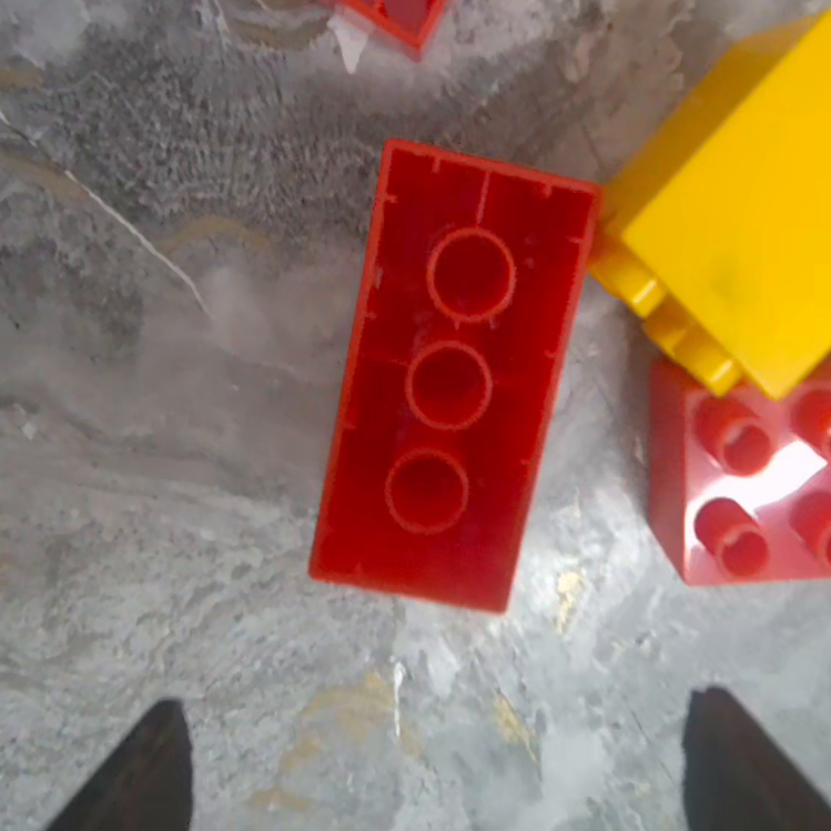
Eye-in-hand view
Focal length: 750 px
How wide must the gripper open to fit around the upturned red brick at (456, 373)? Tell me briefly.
About 3.2 cm, judging by the image.

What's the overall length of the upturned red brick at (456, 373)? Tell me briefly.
Somewhere around 6.3 cm.

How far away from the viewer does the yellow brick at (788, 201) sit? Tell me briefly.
The yellow brick at (788, 201) sits about 9.8 cm away.

